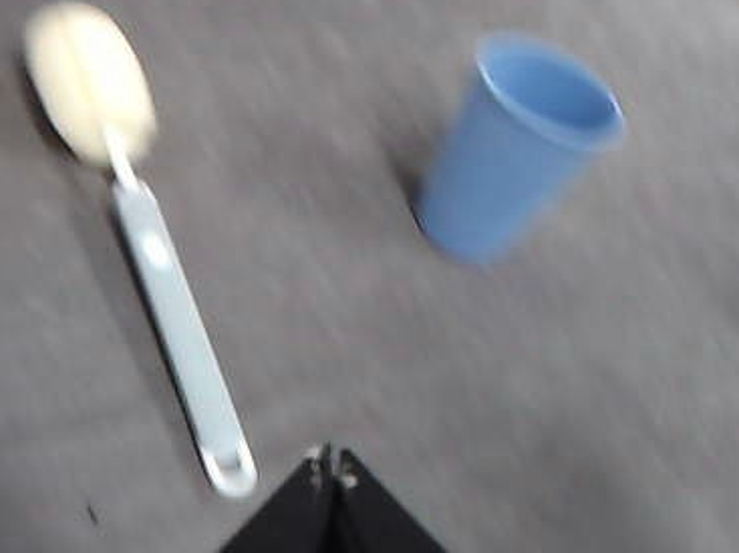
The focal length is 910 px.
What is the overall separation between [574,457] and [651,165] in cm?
29.6

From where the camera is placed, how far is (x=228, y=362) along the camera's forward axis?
0.41 metres

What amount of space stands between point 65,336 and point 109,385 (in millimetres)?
30

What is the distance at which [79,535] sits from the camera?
1.088 ft

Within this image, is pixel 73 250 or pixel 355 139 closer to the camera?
pixel 73 250

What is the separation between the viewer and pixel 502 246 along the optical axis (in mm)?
539

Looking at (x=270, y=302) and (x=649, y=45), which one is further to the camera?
(x=649, y=45)

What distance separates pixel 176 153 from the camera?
1.612ft

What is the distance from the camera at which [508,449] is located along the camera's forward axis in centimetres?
44.2

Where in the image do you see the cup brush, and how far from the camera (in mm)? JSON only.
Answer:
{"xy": [158, 258], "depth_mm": 413}

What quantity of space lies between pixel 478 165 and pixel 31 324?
0.24m

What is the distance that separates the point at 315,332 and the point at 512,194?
13.2 centimetres

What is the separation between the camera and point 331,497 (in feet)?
0.37

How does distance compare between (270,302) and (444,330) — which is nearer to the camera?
(270,302)

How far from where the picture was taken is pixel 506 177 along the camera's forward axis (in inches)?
18.94

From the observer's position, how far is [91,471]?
0.35m

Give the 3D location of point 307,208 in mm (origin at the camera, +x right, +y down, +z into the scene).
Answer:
(-34, -38, 503)

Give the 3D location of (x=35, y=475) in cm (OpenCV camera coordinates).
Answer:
(-12.6, 7.5, 34.0)
